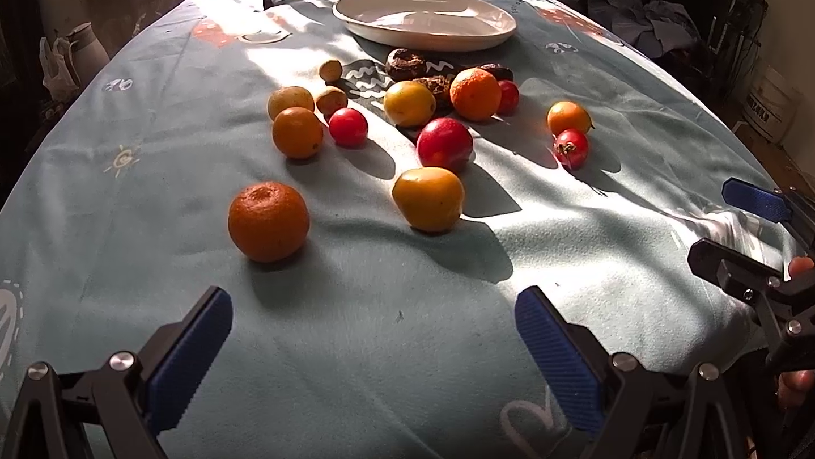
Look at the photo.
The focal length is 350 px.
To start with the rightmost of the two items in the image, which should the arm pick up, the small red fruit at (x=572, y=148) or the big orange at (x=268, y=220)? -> the small red fruit
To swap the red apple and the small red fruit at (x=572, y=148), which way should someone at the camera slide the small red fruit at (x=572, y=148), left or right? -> left
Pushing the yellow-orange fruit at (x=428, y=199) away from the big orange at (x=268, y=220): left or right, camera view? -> right
